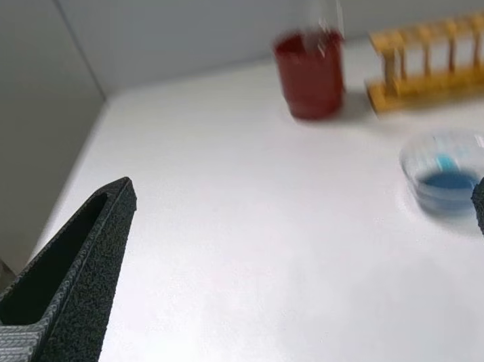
straight-line distance the container seen at (448, 158) to the dark red opaque cup seen at (316, 104):
17.4 cm.
the dark red opaque cup aperture needed:
7.3 cm.
the dark red opaque cup real-world length:
10.6 cm.
depth to the container seen at (448, 158):
42.0 cm.
